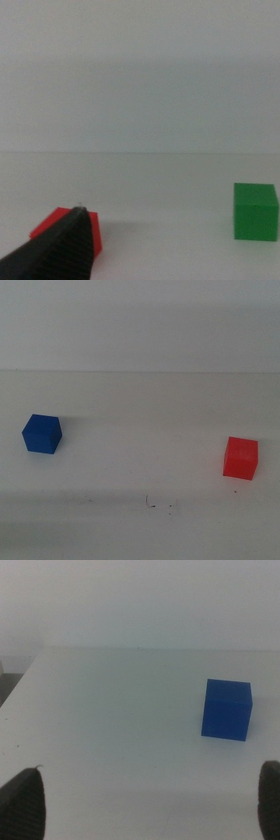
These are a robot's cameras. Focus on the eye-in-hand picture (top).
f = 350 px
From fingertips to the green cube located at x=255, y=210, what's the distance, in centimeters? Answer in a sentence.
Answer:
Measured at the fingertips, my distance to the green cube located at x=255, y=210 is 30.1 cm.
